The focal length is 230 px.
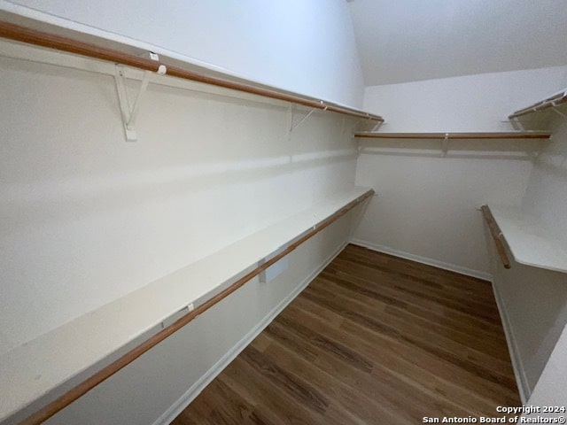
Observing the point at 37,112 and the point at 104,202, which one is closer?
the point at 37,112

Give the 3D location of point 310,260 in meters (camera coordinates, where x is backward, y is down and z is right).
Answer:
(-2.32, 0.49, 0.27)

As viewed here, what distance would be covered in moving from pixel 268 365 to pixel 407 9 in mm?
2835

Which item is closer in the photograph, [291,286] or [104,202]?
[104,202]

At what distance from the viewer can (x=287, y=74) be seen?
1429 millimetres

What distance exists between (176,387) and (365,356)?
3.93ft

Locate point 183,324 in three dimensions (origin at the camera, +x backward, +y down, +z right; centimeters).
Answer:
(-86, 42, -37)

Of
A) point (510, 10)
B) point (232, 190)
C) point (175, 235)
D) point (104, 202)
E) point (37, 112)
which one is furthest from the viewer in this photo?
point (510, 10)

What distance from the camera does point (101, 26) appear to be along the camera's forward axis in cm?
69

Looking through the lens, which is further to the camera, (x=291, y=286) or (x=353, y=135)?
(x=353, y=135)

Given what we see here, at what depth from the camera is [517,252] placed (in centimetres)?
125

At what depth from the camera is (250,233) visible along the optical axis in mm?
1437

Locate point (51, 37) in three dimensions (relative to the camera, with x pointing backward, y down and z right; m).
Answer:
(-0.46, -0.35, -0.47)

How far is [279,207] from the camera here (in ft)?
5.45

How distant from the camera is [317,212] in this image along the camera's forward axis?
6.17 ft

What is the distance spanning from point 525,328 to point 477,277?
1.13m

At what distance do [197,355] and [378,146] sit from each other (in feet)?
9.09

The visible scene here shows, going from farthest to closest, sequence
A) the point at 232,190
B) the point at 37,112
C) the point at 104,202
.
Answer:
1. the point at 232,190
2. the point at 104,202
3. the point at 37,112

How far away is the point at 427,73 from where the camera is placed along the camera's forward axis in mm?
2271

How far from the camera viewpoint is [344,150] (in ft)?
8.28

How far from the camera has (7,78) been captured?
574 millimetres

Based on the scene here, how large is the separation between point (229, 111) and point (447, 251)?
2.81 m

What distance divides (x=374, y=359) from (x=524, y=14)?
2.60 metres
